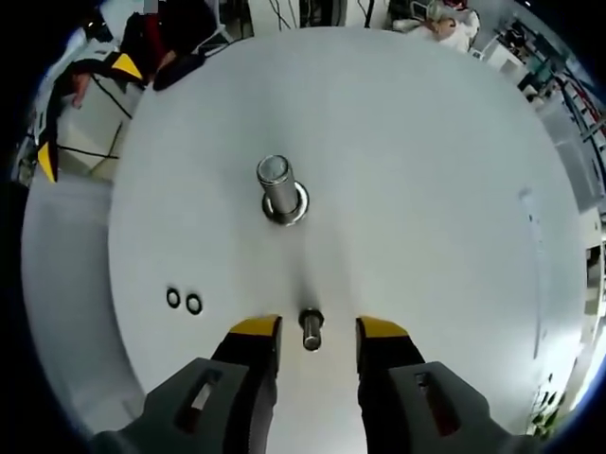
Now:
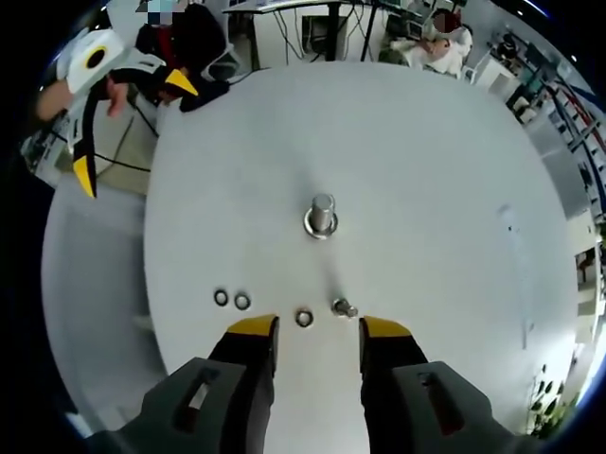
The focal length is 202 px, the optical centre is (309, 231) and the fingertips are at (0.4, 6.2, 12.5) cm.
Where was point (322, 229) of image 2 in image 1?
[286, 211]
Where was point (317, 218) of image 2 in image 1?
[274, 196]
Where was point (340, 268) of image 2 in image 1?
[312, 260]
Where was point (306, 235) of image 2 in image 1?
[269, 221]
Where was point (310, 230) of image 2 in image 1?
[271, 213]
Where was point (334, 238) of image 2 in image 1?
[307, 224]
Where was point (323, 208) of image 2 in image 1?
[272, 180]
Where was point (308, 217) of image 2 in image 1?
[268, 197]
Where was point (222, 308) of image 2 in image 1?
[175, 310]
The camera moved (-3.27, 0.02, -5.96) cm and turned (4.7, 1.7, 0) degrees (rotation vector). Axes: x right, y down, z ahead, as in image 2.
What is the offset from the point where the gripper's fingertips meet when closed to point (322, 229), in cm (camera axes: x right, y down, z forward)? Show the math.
In image 1: (286, 211)
Lens distortion: small
With the camera's turn undone = (286, 211) rotated by (-4.7, -1.7, 0) degrees = (280, 228)
Disparity in x = 280 − 322 = -42 px
Pixels from centre = 280 − 309 = -29 px
Depth = (focal length × move right − pixels from centre × move ahead) ÷ disparity = (202 × (-3.27) − (-29) × (-5.96)) ÷ (-42) = (-660.54 − 172.84) ÷ (-42) = -833.38 ÷ (-42) = 19.8 cm
Right of the camera = (x − centre x) × depth ÷ focal length = (322 − 309) × 19.8 ÷ 202 = 1.3 cm
Down from the camera = (y − centre y) × depth ÷ focal length = (229 − 231) × 19.8 ÷ 202 = -0.2 cm
Offset = (right, down, depth) − fingertips = (1.3, -0.2, 19.8) − (0.4, 6.2, 12.5) = (0.9, -6.4, 7.3) cm
Between the fingers? no
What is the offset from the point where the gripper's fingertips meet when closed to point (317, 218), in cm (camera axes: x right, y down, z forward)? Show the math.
In image 1: (274, 196)
Lens distortion: small
With the camera's turn undone = (274, 196) rotated by (-4.7, -1.7, 0) degrees = (268, 213)
Disparity in x = 268 − 317 = -49 px
Pixels from centre = 268 − 309 = -41 px
Depth = (focal length × move right − pixels from centre × move ahead) ÷ disparity = (202 × (-3.27) − (-41) × (-5.96)) ÷ (-49) = (-660.54 − 244.36) ÷ (-49) = -904.9 ÷ (-49) = 18.5 cm
Right of the camera = (x − centre x) × depth ÷ focal length = (317 − 309) × 18.5 ÷ 202 = 0.7 cm
Down from the camera = (y − centre y) × depth ÷ focal length = (218 − 231) × 18.5 ÷ 202 = -1.2 cm
Offset = (right, down, depth) − fingertips = (0.7, -1.2, 18.5) − (0.4, 6.2, 12.5) = (0.3, -7.4, 6.0) cm
Between the fingers? no
